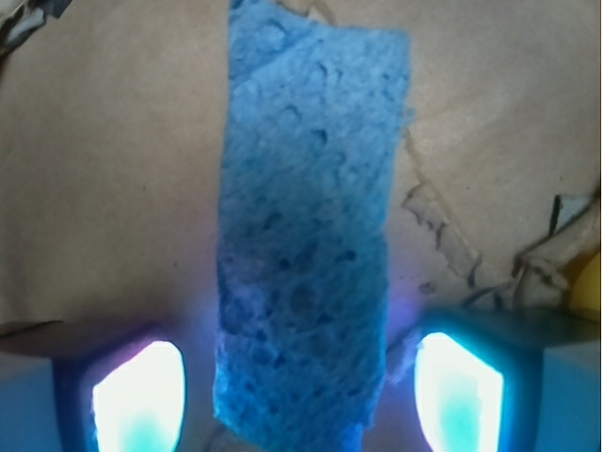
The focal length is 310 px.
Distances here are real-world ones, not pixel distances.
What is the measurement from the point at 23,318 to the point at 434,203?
9.5 centimetres

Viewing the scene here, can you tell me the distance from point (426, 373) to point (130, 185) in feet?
0.240

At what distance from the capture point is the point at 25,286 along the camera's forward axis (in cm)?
6.7

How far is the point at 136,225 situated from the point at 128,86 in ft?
0.094

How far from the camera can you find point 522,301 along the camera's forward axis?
60 mm

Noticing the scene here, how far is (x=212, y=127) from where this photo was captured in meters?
0.062

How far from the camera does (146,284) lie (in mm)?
66

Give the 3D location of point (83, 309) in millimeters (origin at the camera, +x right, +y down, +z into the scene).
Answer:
(-45, 18, 67)

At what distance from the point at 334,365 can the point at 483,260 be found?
37 millimetres

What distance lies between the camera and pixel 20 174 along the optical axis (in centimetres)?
6.4

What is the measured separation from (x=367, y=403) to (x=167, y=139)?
2.74 inches

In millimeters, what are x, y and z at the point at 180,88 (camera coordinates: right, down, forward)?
(-21, -28, 61)

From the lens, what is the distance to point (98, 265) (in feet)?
0.215

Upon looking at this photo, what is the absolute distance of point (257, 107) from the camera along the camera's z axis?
60mm

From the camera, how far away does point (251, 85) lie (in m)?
0.060

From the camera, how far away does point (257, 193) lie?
62mm

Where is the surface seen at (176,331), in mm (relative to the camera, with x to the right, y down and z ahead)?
(-24, 22, 67)
